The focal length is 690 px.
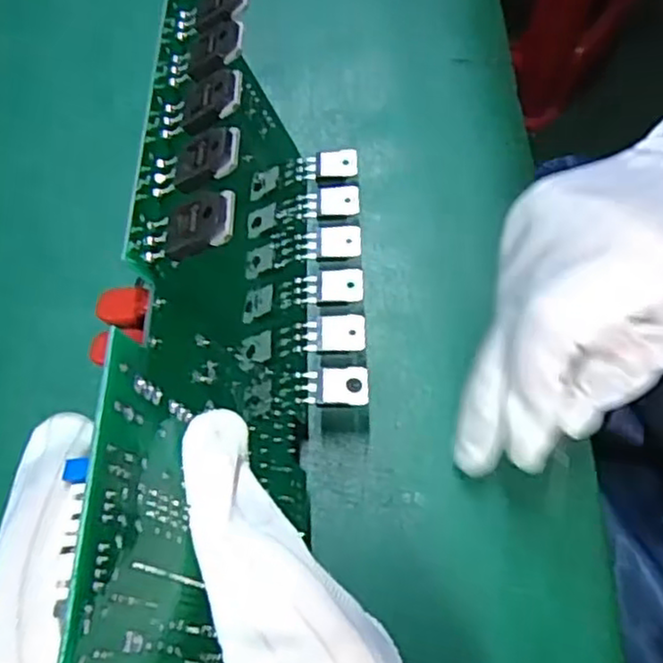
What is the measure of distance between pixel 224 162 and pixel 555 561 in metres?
0.20

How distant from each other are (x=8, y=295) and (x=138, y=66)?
148 mm

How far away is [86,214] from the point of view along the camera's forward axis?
33.7cm

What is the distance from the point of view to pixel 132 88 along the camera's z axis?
366 millimetres

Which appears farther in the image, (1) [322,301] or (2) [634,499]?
(2) [634,499]

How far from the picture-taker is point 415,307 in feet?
1.03

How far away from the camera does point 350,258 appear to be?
30.2 cm

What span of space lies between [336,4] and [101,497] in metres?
0.33

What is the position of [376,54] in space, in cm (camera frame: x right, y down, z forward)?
(2.5, -15.2, 37.5)

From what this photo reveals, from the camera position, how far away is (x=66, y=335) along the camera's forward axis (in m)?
0.31

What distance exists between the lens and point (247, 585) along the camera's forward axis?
0.17m

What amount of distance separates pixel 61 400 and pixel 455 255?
7.42 inches

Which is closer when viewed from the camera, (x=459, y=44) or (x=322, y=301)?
(x=322, y=301)

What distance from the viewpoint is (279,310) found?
29.9cm

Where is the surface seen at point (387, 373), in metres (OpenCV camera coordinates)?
(0.024, 0.018, 0.302)

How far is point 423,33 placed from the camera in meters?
0.38

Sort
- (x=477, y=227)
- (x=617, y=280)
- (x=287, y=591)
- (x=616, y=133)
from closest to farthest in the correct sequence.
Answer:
1. (x=287, y=591)
2. (x=617, y=280)
3. (x=477, y=227)
4. (x=616, y=133)

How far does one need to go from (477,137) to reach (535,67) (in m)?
0.84

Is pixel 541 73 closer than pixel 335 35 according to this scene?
No

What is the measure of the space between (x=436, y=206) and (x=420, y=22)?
12.4 centimetres

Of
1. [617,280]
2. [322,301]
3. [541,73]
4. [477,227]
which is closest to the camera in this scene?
[617,280]

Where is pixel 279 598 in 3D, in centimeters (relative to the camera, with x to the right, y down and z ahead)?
(-1.3, 6.5, 17.1)

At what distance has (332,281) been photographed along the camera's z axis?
0.976ft
